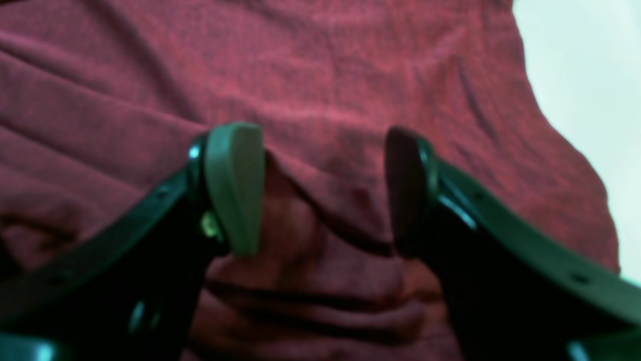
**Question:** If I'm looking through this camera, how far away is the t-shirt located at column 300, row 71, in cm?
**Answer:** Roughly 13.5 centimetres from the viewpoint.

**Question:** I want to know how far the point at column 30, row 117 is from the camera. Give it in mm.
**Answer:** I'd estimate 124 millimetres.

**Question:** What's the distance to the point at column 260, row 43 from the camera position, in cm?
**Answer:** 14.3 centimetres or so.

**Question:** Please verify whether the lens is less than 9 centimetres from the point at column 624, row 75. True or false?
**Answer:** False.

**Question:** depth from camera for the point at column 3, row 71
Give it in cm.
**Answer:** Depth: 13.0 centimetres.

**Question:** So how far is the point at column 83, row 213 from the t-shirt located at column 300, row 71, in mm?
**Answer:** ~100 millimetres

